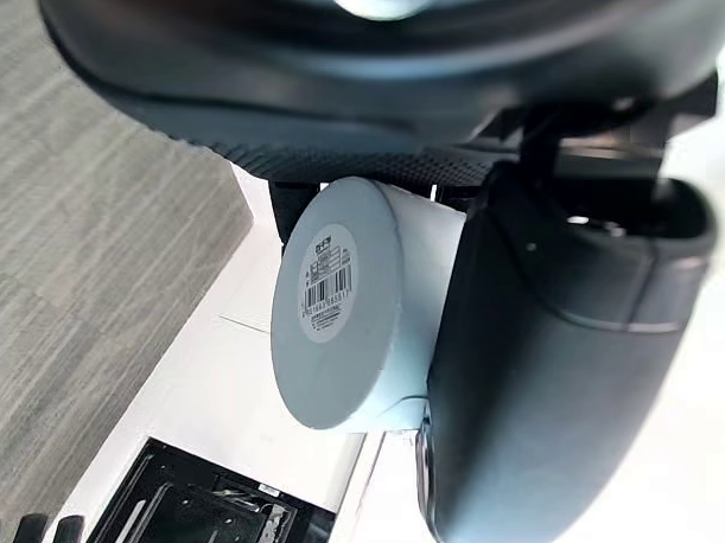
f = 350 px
Find the depth of the surface at [221, 480]. [cm]

96.3cm

What depth would a depth sensor at the camera report for the surface at [286, 304], in cm?

11.3cm

What's the distance from my viewpoint to the surface at [685, 32], in cm?

3.8cm

what is distance of the surface at [173, 298] to the camera
[cm]

113.3cm

